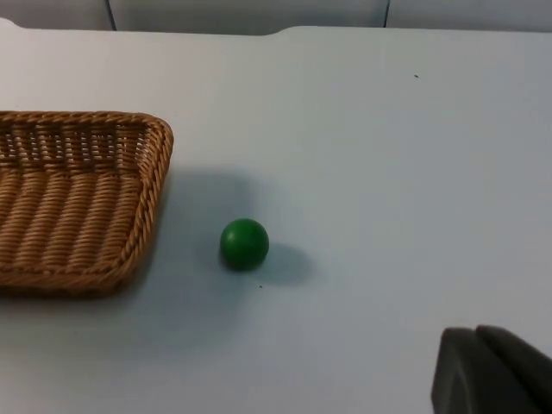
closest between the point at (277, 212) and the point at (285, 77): the point at (277, 212)
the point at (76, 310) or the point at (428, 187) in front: the point at (76, 310)
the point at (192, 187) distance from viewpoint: 54.3 cm
